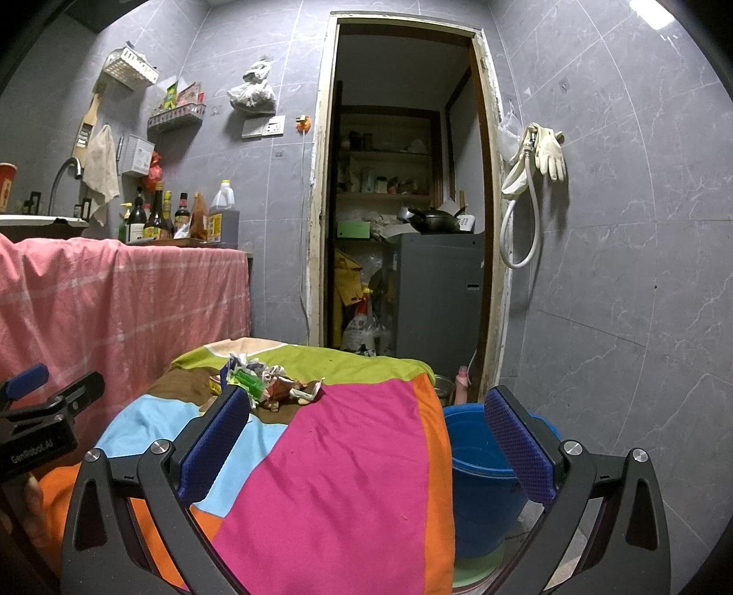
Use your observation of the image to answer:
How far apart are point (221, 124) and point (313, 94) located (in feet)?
1.287

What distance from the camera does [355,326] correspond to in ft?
6.236

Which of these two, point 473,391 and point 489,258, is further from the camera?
point 473,391

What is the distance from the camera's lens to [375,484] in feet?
0.791

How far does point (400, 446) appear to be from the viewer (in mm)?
302

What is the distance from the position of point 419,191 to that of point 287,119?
150.5 cm

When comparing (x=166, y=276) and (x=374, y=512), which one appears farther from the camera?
(x=166, y=276)

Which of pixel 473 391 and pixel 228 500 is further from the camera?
pixel 473 391

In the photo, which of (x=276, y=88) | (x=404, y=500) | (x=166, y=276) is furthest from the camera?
(x=276, y=88)

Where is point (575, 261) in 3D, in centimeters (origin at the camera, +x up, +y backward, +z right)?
(13.6, -69.0, 66.2)

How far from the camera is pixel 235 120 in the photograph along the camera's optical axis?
0.862 meters

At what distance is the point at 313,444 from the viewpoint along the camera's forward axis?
28.9 centimetres

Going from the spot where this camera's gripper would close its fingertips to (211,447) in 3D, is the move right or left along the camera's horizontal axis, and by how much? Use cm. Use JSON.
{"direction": "left", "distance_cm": 5.1}

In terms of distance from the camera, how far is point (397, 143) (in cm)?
210.5

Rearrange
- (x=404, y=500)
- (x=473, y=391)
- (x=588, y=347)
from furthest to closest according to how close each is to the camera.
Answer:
(x=473, y=391)
(x=588, y=347)
(x=404, y=500)

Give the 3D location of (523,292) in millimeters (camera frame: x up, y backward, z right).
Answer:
(48, -981, 628)

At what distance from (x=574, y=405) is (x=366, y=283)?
160.7 cm

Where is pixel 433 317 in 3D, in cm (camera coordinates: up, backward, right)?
(-6.4, -137.8, 34.7)

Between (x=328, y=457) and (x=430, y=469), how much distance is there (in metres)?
0.113

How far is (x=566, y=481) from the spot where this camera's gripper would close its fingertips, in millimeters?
97

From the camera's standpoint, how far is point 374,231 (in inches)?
82.73

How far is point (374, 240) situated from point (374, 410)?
1.851 m

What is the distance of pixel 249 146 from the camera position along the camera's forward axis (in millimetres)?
884

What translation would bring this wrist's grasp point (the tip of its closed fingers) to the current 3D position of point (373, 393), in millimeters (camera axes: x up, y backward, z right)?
(-102, -297, 14)

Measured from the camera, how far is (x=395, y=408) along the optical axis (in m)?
0.383

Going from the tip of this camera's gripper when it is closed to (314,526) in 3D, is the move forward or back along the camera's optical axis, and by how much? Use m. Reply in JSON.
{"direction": "forward", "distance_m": 0.046}

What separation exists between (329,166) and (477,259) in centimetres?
85.7
